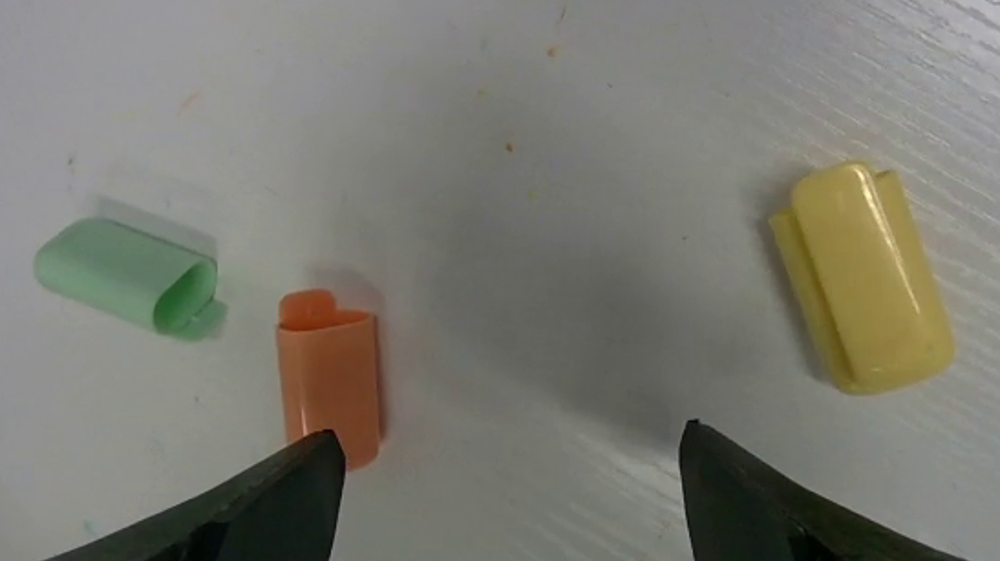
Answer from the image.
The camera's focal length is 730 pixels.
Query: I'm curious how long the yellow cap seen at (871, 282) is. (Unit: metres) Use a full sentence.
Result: The object referred to as the yellow cap seen at (871, 282) is roughly 0.04 m long.
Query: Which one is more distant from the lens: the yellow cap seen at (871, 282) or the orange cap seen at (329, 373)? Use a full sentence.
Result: Of the yellow cap seen at (871, 282) and the orange cap seen at (329, 373), the more remote from the camera is the orange cap.
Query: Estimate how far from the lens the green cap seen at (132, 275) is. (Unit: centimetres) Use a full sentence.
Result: Along the camera's viewing axis, the green cap seen at (132, 275) is 18 cm out.
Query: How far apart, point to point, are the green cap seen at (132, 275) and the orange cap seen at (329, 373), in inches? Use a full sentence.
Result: The straight-line distance between the green cap seen at (132, 275) and the orange cap seen at (329, 373) is 2 in.
